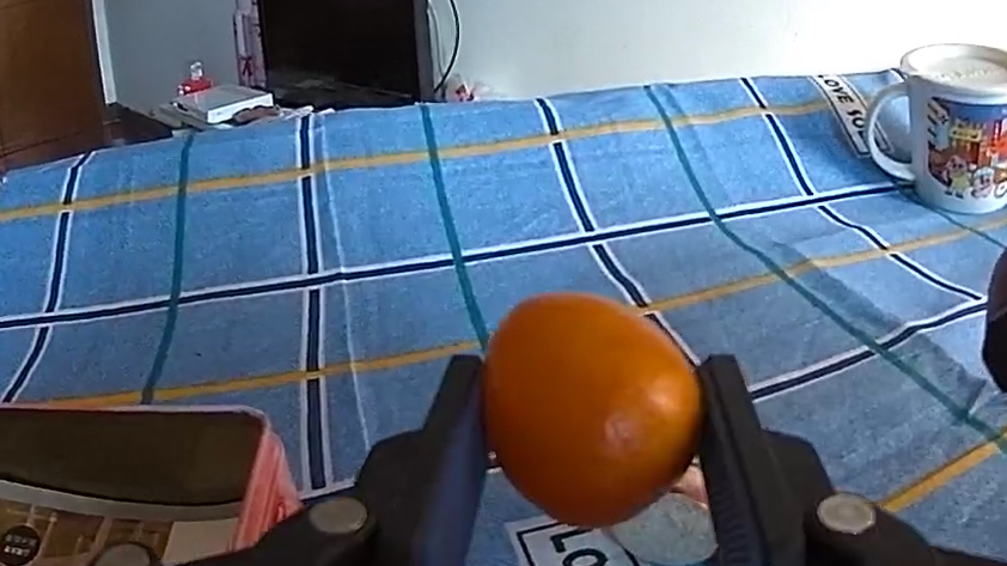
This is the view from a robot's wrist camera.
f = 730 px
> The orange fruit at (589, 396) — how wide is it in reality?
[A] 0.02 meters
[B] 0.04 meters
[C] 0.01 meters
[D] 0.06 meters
[B]
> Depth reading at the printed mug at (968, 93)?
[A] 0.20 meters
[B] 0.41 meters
[B]
